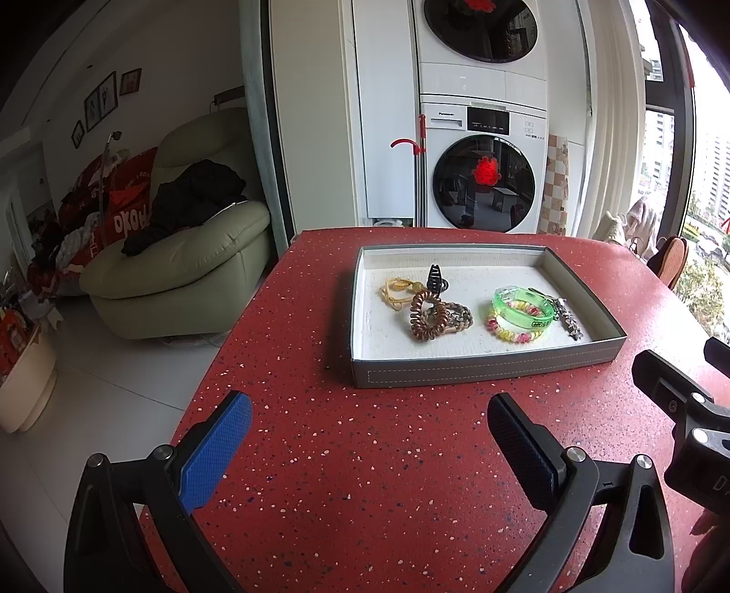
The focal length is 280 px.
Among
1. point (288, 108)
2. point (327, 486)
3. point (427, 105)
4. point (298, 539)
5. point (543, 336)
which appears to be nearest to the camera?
point (298, 539)

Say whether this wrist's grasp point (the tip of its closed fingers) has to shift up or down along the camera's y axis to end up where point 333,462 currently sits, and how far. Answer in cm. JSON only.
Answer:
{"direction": "down", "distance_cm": 7.6}

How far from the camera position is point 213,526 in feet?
0.450

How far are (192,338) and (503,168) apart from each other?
1619 millimetres

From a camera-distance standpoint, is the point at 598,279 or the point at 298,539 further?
the point at 598,279

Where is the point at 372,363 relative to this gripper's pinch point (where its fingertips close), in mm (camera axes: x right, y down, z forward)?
(4, 5, 84)

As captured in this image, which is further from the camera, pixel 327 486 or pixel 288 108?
pixel 288 108

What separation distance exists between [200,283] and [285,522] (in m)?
0.903

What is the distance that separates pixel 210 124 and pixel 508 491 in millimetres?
1724

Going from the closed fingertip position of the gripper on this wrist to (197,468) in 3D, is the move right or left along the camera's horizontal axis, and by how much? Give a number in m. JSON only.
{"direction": "left", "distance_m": 0.050}

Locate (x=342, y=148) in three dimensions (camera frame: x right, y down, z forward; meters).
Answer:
(-0.089, -0.566, 0.856)

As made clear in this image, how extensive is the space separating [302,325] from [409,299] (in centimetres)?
12.6

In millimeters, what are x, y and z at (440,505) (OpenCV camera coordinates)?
(48, 129, 151)

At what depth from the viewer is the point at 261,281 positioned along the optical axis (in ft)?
3.628

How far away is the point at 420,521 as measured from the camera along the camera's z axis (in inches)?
5.67

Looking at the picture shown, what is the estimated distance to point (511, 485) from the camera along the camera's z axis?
0.153 meters

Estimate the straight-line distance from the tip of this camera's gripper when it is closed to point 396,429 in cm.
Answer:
9.5

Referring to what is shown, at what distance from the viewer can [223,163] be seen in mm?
1117

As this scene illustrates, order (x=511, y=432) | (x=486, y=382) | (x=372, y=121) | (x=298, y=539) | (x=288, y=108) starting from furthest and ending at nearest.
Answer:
(x=372, y=121), (x=288, y=108), (x=486, y=382), (x=298, y=539), (x=511, y=432)

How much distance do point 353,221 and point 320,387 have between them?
886 millimetres

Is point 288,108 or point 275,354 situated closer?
point 275,354

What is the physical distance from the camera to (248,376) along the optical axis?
0.258m

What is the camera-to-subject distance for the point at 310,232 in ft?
1.778

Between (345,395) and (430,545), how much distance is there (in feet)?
0.465

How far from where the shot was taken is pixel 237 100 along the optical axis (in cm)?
132.6

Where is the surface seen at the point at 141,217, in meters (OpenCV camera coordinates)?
(-1.462, -0.609, 1.305)

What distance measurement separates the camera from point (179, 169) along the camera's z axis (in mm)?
1137
